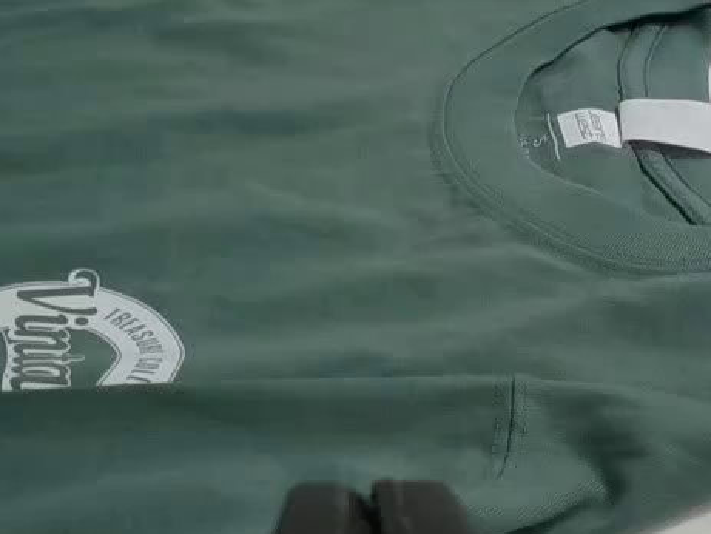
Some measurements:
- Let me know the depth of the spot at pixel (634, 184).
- 42.9 centimetres
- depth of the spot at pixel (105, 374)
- 34.8 centimetres
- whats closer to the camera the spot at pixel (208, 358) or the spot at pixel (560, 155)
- the spot at pixel (208, 358)
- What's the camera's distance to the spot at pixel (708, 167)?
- 43.8 centimetres
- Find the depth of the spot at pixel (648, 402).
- 34.0 centimetres
